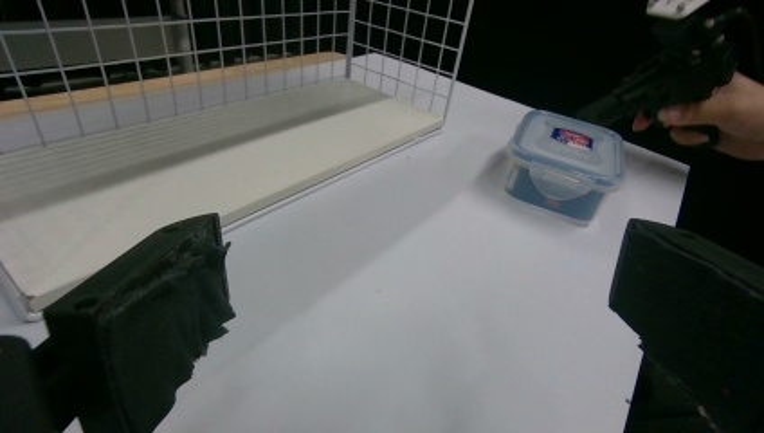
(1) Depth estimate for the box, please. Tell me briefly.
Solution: Roughly 32.5 centimetres from the viewpoint.
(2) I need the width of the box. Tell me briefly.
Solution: Something like 8.8 centimetres.
